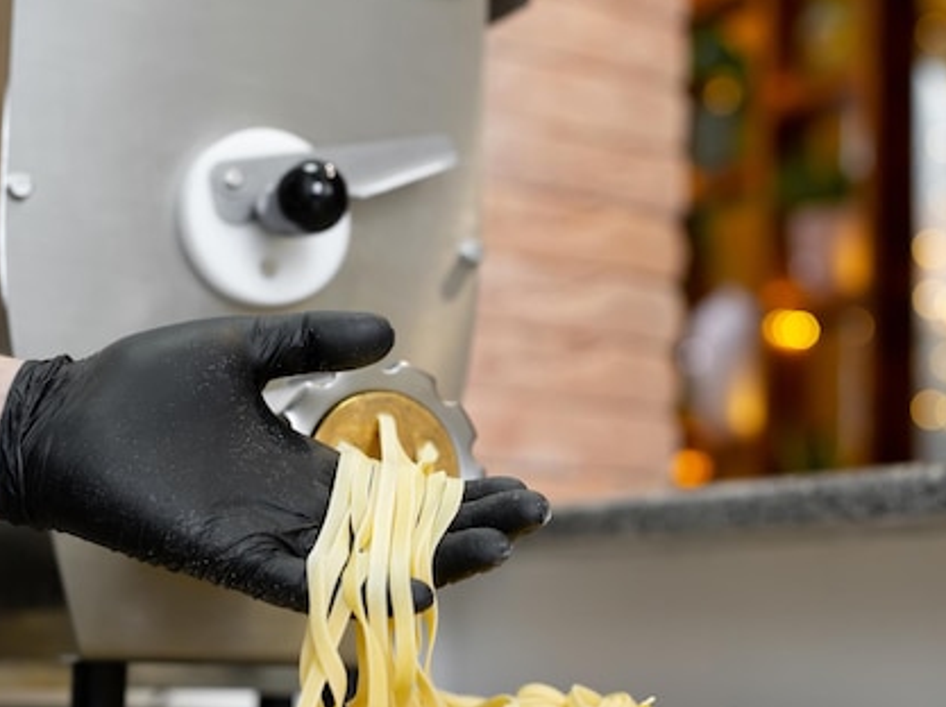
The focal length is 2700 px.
Could you work out the distance between the black machine knob at column 305, row 200 and the black latex glove at column 212, row 454?
Answer:
About 0.145 m
Work out whether the black machine knob at column 305, row 200 or the spot at pixel column 913, row 626 is the more distant one.
Answer:
The spot at pixel column 913, row 626
Between the black latex glove at column 212, row 454 and the machine handle at column 348, row 166, which is at greater depth?
Answer:
The machine handle
